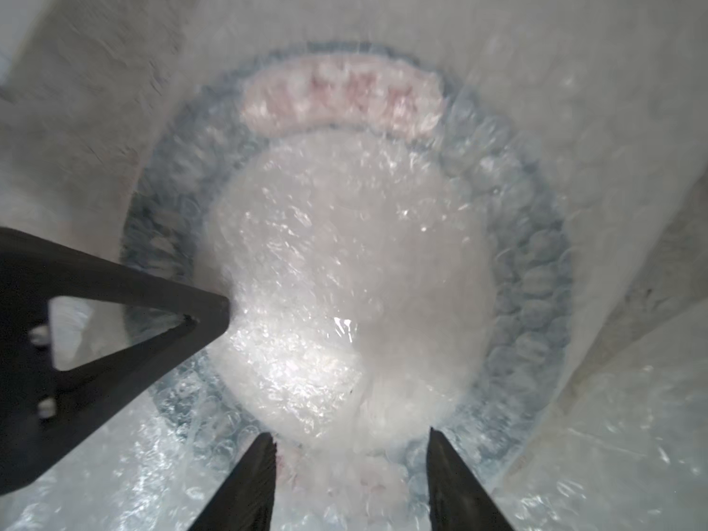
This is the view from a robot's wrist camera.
Along the gripper's forward direction, how far do the fingertips have left to the wrapped plate at (x=349, y=257)?
[A] 0.3 inches
[B] 2.4 inches
[C] 0.6 inches
[D] 1.1 inches
B
If the end effector should aim straight at the wrapped plate at (x=349, y=257), what in-plane move is needed?
[A] left: 0.1 inches, then up: 1.0 inches
[B] left: 0.1 inches, then down: 1.0 inches
A
